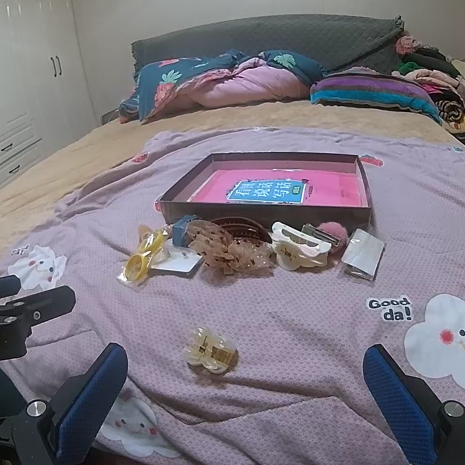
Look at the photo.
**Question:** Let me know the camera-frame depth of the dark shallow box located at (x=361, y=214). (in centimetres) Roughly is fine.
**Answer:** 34 centimetres

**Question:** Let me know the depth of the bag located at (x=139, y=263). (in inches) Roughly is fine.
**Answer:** 13 inches

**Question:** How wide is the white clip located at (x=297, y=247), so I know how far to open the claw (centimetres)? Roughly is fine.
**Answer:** 5 centimetres

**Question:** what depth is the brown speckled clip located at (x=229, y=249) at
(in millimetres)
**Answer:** 325 millimetres

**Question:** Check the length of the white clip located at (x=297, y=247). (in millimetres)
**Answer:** 67 millimetres

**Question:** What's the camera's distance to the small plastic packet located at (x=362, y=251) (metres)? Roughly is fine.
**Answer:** 0.31 metres

